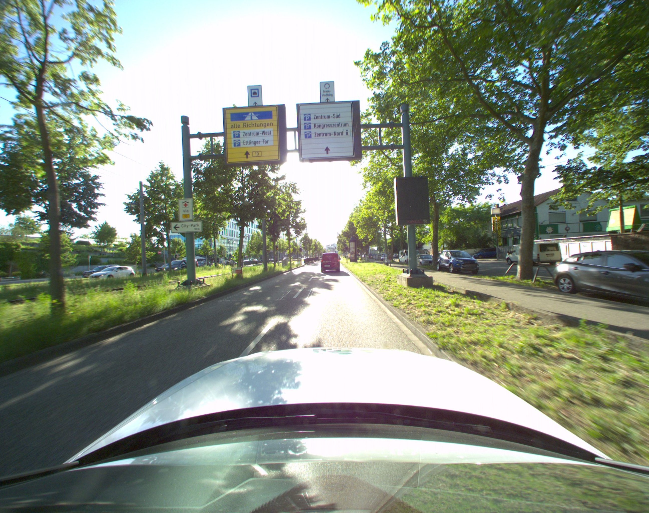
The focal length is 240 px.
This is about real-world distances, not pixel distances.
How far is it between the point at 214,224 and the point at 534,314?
3679 centimetres

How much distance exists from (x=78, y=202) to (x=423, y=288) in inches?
826

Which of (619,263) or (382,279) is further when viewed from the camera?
(382,279)

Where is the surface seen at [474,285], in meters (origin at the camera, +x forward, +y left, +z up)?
(8.94, -5.35, -1.12)

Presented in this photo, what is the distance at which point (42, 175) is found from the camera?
206 inches

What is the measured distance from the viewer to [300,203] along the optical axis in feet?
50.0

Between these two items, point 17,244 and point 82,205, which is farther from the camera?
point 17,244

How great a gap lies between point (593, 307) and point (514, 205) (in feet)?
149

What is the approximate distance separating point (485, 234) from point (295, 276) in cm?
3635

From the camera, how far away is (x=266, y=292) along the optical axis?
10.4 metres

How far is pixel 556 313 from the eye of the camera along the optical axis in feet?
15.7

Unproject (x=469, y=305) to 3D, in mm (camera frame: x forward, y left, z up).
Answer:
(6035, -3485, -1229)

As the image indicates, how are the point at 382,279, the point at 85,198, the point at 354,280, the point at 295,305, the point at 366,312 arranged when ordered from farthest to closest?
the point at 85,198 → the point at 354,280 → the point at 382,279 → the point at 295,305 → the point at 366,312

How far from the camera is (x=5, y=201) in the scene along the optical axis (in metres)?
11.8

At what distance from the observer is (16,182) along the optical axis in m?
12.5

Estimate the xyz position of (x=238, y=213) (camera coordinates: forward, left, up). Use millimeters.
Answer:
(12677, 4707, 2135)

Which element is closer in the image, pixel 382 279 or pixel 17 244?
pixel 382 279

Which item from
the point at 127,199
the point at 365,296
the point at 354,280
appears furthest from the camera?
the point at 127,199

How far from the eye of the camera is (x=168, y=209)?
2721 cm

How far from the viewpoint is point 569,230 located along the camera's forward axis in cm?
3263

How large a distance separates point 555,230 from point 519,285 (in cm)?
3388

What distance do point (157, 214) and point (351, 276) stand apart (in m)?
22.5

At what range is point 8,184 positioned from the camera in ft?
39.9
